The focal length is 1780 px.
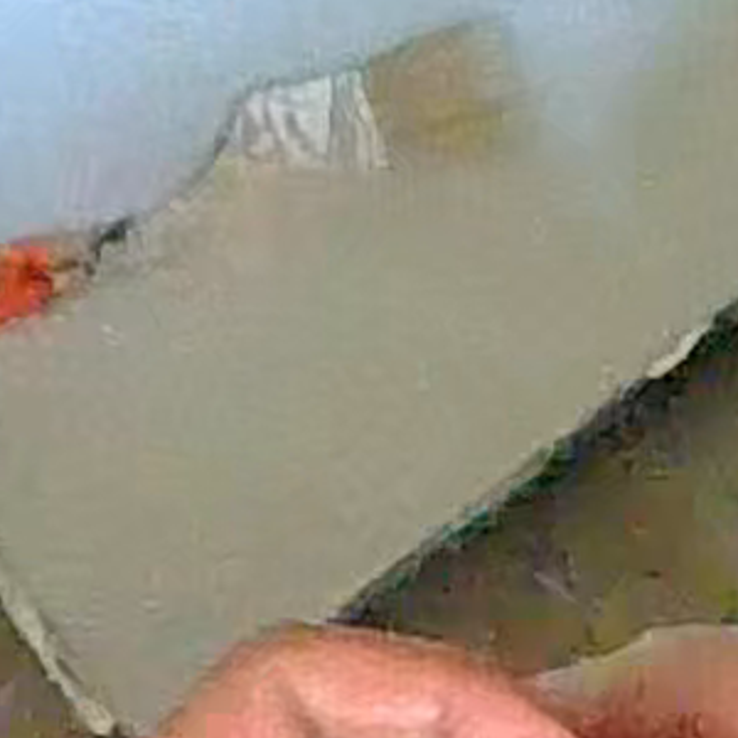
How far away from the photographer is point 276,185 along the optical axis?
0.590 m

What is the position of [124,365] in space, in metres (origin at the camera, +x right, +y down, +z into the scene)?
(-0.078, -0.001, 0.576)

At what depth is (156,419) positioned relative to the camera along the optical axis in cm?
57.5

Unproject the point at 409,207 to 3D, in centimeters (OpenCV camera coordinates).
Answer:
(1.4, -5.4, 59.1)

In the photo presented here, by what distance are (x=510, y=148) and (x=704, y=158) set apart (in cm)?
6.5

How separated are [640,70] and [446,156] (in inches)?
2.81

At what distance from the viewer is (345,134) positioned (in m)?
0.592

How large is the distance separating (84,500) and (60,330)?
0.055m

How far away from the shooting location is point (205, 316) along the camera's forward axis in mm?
582

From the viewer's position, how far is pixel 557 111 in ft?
1.941

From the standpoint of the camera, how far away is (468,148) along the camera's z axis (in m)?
0.593

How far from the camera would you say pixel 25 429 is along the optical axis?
1.871 ft

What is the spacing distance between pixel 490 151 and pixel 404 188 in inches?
1.24

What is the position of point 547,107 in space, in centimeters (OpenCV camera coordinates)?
(6.0, -8.8, 59.2)

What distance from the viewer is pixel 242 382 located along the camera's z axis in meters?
0.580

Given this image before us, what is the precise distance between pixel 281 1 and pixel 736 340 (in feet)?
0.710

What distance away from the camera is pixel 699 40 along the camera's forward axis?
588 millimetres

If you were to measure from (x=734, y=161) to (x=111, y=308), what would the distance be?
209 millimetres
